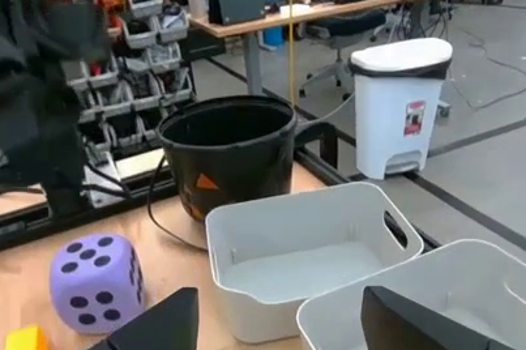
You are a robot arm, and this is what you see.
(1) Should a planner that only sees the right half of the picture be able to grasp the yellow block at (25,346)?
Solution: no
(2) Does the purple die at (95,265) come after or before the image centre in a left-to-right scan?
Solution: before
(3) If the image gets a direction arrow showing which way the yellow block at (25,346) must move to reach the gripper, does it point right or left?
Solution: right
(4) To keep the purple die at (95,265) in view, which half of the photo should you cover, the left or right?
Solution: right
